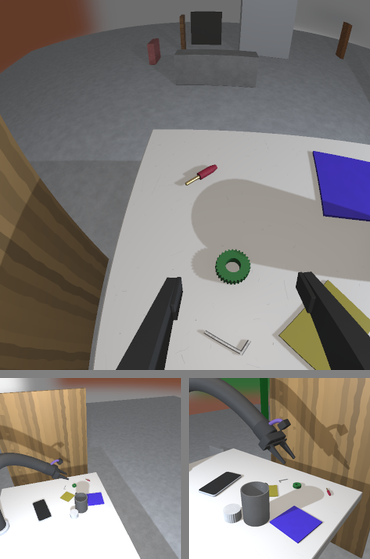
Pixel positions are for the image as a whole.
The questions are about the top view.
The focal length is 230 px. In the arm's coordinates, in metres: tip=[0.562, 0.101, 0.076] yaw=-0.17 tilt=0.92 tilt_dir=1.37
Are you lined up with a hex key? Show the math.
Hex key: pixel (229, 345)
Where the gripper would land, going straight down: (226, 309)
Gap right in the picture ~ 0.001 m
Gap up in the picture ~ -0.030 m
Picture right, in the arm's axes = (cos(yaw), sin(yaw)) = (cos(-0.17), sin(-0.17)) = (0.986, -0.169)
Picture up, in the arm's axes = (-sin(yaw), cos(yaw)) = (0.169, 0.986)
Move = gap right * picture right + gap up * picture up = 0.001 * (0.986, -0.169) + (-0.030) * (0.169, 0.986) = (-0.004, -0.030) m
Goal = tip + move = (0.562, 0.101) + (-0.004, -0.030) = (0.558, 0.071) m
Distance to move = sqrt((-0.004)**2 + (-0.030)**2) = 0.030 m
Lined up (within 0.02 m)? 0.030 >= 0.02, so no
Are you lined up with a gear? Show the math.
Gear: pixel (235, 259)
Where the gripper would land, going straight down: (226, 309)
Gap right in the picture ~ 0.008 m
Gap up in the picture ~ 0.043 m
Picture right, in the arm's axes = (cos(yaw), sin(yaw)) = (cos(-0.17), sin(-0.17)) = (0.986, -0.169)
Picture up, in the arm's axes = (-sin(yaw), cos(yaw)) = (0.169, 0.986)
Move = gap right * picture right + gap up * picture up = 0.008 * (0.986, -0.169) + 0.043 * (0.169, 0.986) = (0.015, 0.041) m
Goal = tip + move = (0.562, 0.101) + (0.015, 0.041) = (0.577, 0.142) m
Distance to move = sqrt(0.015**2 + 0.041**2) = 0.044 m
Lined up (within 0.02 m)? 0.044 >= 0.02, so no
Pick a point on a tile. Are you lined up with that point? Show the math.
Tile: pixel (350, 188)
Where the gripper would land, going straight down: (226, 309)
Gap right in the picture ~ 0.156 m
Gap up in the picture ~ 0.123 m
Picture right, in the arm's axes = (cos(yaw), sin(yaw)) = (cos(-0.17), sin(-0.17)) = (0.986, -0.169)
Picture up, in the arm's axes = (-sin(yaw), cos(yaw)) = (0.169, 0.986)
Move = gap right * picture right + gap up * picture up = 0.156 * (0.986, -0.169) + 0.123 * (0.169, 0.986) = (0.175, 0.095) m
Goal = tip + move = (0.562, 0.101) + (0.175, 0.095) = (0.737, 0.196) m
Distance to move = sqrt(0.175**2 + 0.095**2) = 0.199 m
Lined up (within 0.02 m)? 0.199 >= 0.02, so no
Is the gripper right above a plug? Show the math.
Plug: pixel (203, 173)
Where the gripper would land, going straight down: (226, 309)
Gap right in the picture ~ -0.022 m
Gap up in the picture ~ 0.139 m
Picture right, in the arm's axes = (cos(yaw), sin(yaw)) = (cos(-0.17), sin(-0.17)) = (0.986, -0.169)
Picture up, in the arm's axes = (-sin(yaw), cos(yaw)) = (0.169, 0.986)
Move = gap right * picture right + gap up * picture up = -0.022 * (0.986, -0.169) + 0.139 * (0.169, 0.986) = (0.002, 0.141) m
Goal = tip + move = (0.562, 0.101) + (0.002, 0.141) = (0.564, 0.242) m
Distance to move = sqrt(0.002**2 + 0.141**2) = 0.141 m
Lined up (within 0.02 m)? 0.141 >= 0.02, so no
